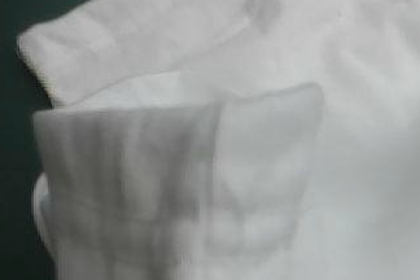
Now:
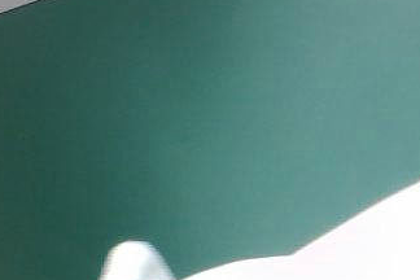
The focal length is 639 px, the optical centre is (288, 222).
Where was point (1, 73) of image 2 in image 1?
out of view
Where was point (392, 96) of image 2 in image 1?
out of view
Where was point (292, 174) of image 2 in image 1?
out of view
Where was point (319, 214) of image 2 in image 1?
out of view
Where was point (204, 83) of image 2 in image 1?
out of view
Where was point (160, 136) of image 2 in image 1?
out of view
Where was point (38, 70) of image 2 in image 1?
out of view
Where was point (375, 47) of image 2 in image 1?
out of view
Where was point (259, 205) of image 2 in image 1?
out of view
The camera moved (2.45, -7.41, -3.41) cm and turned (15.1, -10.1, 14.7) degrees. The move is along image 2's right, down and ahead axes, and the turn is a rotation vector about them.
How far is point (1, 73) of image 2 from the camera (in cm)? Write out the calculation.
Match in image 1: out of view, so can't triangulate
Depth by eye ~ 48.0 cm
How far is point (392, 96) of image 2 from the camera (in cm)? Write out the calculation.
Match in image 1: out of view, so can't triangulate
Depth by eye ~ 43.3 cm
